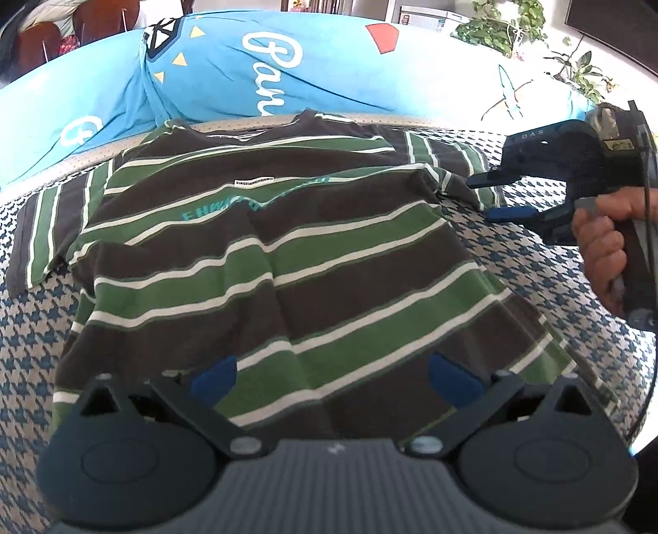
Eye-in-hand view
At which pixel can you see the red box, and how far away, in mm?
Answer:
I don't see any red box in this image.
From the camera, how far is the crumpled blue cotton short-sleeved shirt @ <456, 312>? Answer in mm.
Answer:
I can't find the crumpled blue cotton short-sleeved shirt in this picture.
